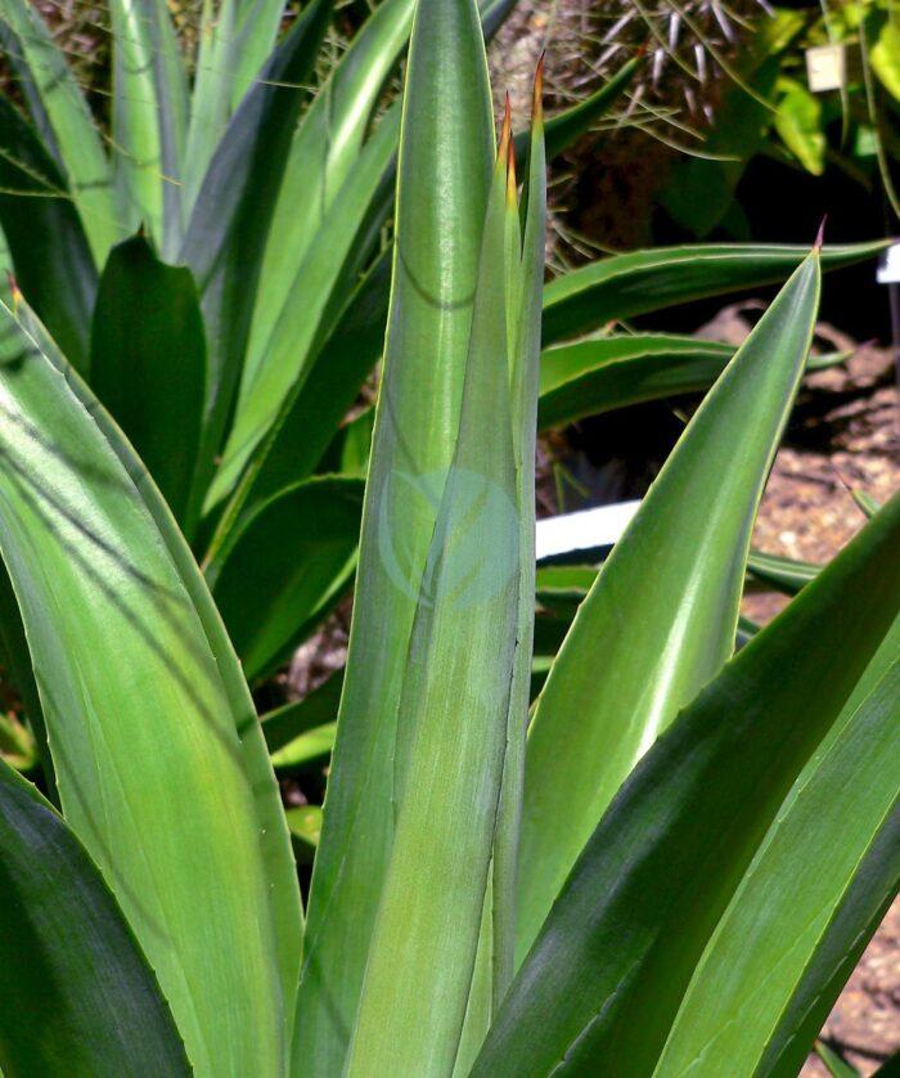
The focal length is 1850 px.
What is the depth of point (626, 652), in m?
1.022
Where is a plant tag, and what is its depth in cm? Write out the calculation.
Pixel: (583, 531)
Endpoints: (535, 551), (637, 511)
Apparent span = √((637 − 535)² + (551 − 511)²) = 110 px
Physical span ≈ 8.4 cm
Distance from the camera = focal length × physical span ÷ apparent span = 1850 × 8.4 ÷ 110 = 141.3 cm
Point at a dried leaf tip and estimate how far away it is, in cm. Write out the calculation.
Pixel: (511, 174)
Endpoints: (511, 139), (511, 205)
Apparent span = 205 − 139 = 66 px
Physical span ≈ 3.0 cm
Distance from the camera = focal length × physical span ÷ apparent span = 1850 × 3.0 ÷ 66 = 84.1 cm
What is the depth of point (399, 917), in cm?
84.2
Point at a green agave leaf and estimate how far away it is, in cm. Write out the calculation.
Pixel: (527, 453)
Endpoints: (496, 1001), (543, 67)
Apparent span = √((543 − 496)² + (1001 − 67)²) = 935 px
Physical span ≈ 44.3 cm
Distance from the camera = focal length × physical span ÷ apparent span = 1850 × 44.3 ÷ 935 = 87.7 cm
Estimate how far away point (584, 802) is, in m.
1.004
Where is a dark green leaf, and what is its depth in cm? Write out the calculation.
Pixel: (151, 363)
Endpoints: (133, 239), (176, 517)
Apparent span = √((176 − 133)² + (517 − 239)²) = 281 px
Physical span ≈ 22.6 cm
Distance from the camera = focal length × physical span ÷ apparent span = 1850 × 22.6 ÷ 281 = 148.8 cm
